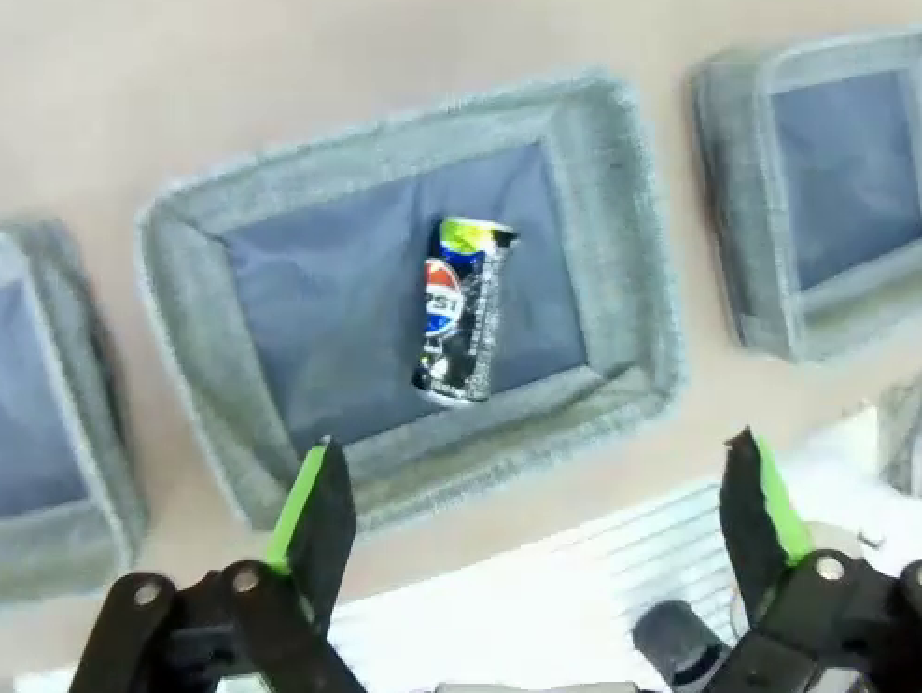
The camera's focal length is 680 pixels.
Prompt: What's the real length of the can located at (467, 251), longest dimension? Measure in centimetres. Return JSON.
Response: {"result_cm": 11.2}

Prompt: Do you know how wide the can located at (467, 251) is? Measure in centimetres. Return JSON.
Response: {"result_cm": 4.3}

